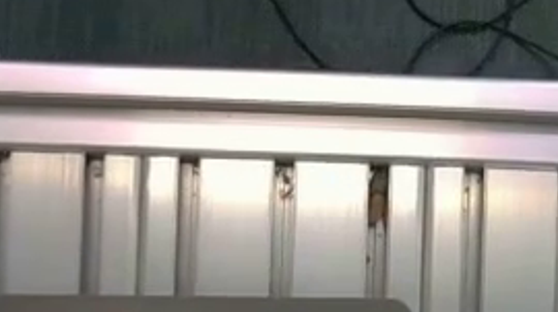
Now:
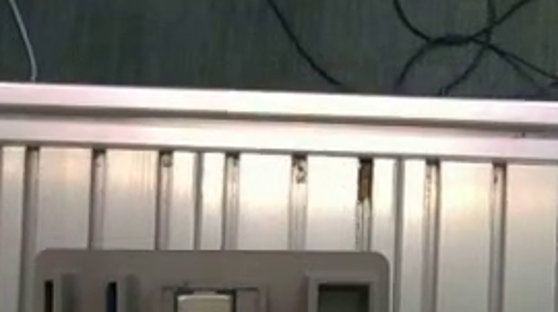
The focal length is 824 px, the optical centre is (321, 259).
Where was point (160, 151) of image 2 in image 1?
[86, 155]
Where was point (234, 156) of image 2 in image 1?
[192, 161]
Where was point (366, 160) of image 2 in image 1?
[380, 167]
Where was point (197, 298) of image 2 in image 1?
out of view
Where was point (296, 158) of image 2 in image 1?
[280, 164]
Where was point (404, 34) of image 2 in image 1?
[412, 20]
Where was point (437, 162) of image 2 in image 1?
[479, 170]
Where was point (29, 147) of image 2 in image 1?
out of view
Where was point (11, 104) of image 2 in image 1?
out of view
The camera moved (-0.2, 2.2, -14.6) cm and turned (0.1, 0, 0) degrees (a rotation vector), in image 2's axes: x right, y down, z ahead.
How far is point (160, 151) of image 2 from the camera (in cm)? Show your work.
Same point in image 1: (86, 155)
Lens distortion: small
With the camera's turn undone = (86, 155) rotated by (-0.1, 0, 0) degrees = (86, 156)
Parallax in x = 86 - 160 = -74 px
Pixels from centre = 86 - 321 = -235 px
Depth = (focal length * move right - pixels from centre * move ahead) / parallax = (824 * (-0.2) - (-235) * (-14.6)) / (-74) = (-164.8 - 3431) / (-74) = -3595.8 / (-74) = 48.6 cm
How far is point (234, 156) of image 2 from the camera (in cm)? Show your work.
Same point in image 1: (192, 161)
Lens distortion: small
With the camera's turn undone = (192, 161) rotated by (-0.1, 0, 0) degrees = (192, 162)
Parallax in x = 192 - 234 = -42 px
Pixels from centre = 192 - 321 = -129 px
Depth = (focal length * move right - pixels from centre * move ahead) / parallax = (824 * (-0.2) - (-129) * (-14.6)) / (-42) = (-164.8 - 1883.4) / (-42) = -2048.2 / (-42) = 48.8 cm
